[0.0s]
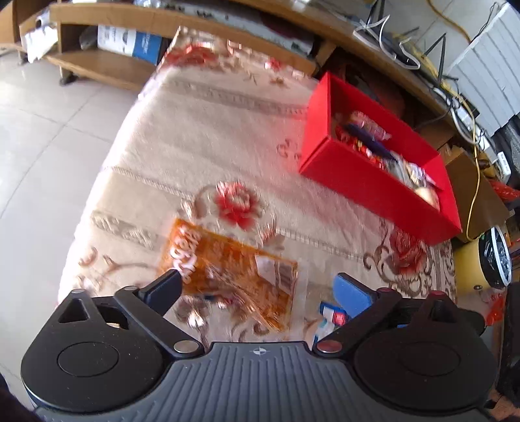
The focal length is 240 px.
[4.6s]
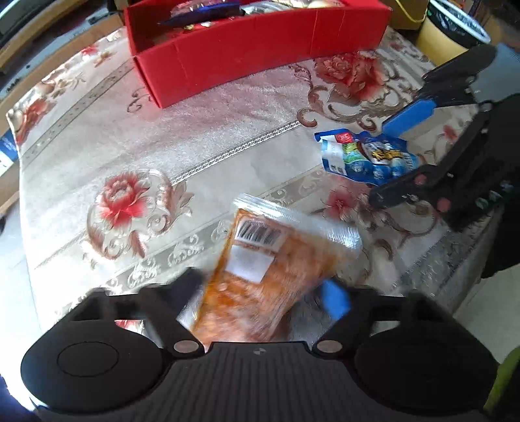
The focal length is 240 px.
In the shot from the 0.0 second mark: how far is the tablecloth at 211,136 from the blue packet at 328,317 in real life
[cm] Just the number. 23.1
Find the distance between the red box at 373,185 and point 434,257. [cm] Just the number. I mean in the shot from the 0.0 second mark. 21.3
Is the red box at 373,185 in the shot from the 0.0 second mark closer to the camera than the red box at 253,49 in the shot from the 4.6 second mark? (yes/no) no
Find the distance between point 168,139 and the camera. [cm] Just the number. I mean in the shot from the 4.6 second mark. 19.1
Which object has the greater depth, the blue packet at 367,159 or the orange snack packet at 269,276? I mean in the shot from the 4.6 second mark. blue packet
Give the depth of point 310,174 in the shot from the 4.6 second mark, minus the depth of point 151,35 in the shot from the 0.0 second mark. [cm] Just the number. -23.6
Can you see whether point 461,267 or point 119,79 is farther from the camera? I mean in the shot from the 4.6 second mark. point 119,79
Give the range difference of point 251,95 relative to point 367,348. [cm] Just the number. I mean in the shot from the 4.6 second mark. 15.0
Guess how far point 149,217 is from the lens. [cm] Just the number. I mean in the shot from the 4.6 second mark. 17.0
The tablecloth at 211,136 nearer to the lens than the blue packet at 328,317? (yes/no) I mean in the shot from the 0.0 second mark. no
